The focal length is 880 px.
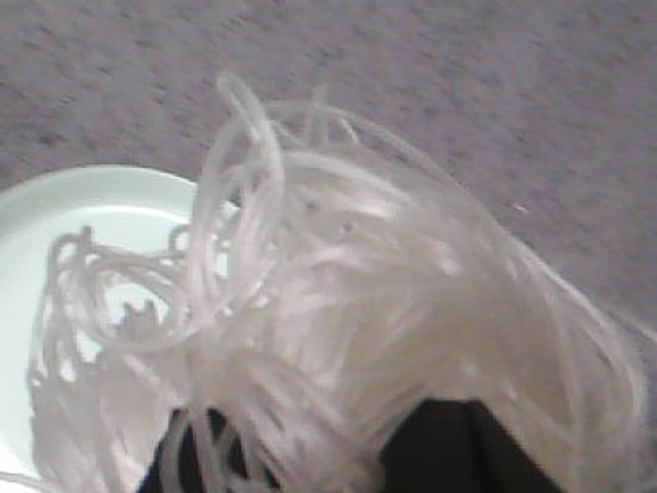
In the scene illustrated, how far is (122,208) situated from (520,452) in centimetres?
35.7

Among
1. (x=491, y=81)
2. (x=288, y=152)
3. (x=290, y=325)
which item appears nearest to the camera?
(x=290, y=325)

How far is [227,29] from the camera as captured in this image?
477mm

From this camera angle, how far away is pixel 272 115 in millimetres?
457

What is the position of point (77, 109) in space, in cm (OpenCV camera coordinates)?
(-13.0, -7.1, 45.4)

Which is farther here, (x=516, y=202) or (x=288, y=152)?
(x=516, y=202)

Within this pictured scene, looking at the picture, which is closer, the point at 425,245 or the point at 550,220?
the point at 425,245

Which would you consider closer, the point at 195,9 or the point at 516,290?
the point at 516,290

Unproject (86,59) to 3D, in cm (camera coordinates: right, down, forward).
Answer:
(-12.9, -10.0, 46.6)

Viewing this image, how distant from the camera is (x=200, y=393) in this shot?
4.14 inches

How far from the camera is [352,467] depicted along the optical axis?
95 millimetres

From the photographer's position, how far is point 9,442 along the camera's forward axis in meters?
0.385

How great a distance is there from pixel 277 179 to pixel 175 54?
0.349 metres

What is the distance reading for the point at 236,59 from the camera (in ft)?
1.541

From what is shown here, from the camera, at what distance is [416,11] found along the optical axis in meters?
0.485

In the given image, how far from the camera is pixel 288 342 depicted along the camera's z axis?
4.83 inches

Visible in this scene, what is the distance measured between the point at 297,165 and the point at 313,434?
0.061m

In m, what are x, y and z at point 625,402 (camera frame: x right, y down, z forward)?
(0.063, 0.033, 0.189)

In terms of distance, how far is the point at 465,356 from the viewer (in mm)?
134

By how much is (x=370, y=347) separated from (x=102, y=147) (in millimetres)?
351

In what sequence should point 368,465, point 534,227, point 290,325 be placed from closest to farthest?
point 368,465 < point 290,325 < point 534,227

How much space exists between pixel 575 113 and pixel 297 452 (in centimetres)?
40.3

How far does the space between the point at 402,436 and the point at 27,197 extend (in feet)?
1.158
